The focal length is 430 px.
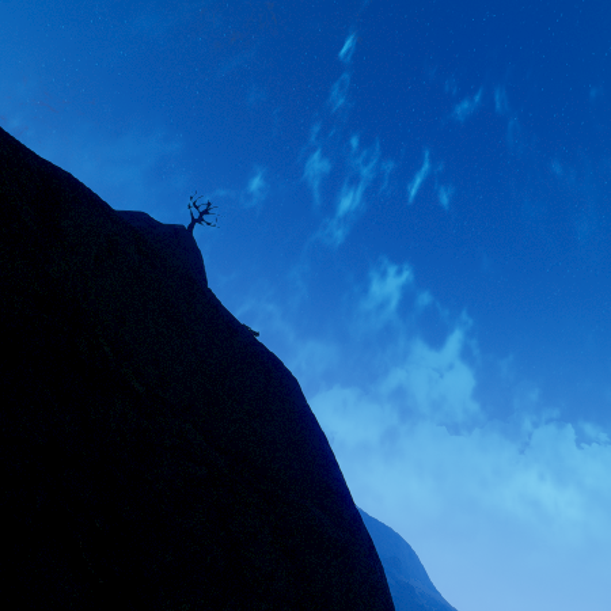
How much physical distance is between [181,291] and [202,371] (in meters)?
3.17

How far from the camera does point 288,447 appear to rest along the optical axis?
17.8m

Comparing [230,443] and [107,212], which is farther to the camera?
[230,443]

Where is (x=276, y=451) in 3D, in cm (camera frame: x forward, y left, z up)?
(1717, 108, -566)

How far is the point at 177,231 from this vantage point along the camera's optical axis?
28.3 m

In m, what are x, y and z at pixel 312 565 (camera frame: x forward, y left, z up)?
(12.76, -0.25, -7.54)

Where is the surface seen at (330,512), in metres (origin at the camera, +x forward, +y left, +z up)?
(15.98, -0.95, -7.57)

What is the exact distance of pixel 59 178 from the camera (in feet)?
36.7

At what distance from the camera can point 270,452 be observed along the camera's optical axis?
1692cm

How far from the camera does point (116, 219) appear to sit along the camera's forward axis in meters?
15.0

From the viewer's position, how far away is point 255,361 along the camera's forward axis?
66.1ft

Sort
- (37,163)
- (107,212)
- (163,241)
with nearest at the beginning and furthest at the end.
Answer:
1. (37,163)
2. (107,212)
3. (163,241)

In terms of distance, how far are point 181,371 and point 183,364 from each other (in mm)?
365

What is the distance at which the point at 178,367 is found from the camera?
51.0ft

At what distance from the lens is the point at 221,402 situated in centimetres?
1743

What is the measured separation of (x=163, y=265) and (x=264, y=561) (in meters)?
10.6

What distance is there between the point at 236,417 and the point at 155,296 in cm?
558

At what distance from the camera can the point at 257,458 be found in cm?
1626

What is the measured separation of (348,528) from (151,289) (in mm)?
10967

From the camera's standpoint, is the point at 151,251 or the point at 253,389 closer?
the point at 151,251

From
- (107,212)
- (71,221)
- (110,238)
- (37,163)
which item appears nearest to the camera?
(37,163)

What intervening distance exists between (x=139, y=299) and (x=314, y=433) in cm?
972

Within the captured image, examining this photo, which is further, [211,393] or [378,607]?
[211,393]
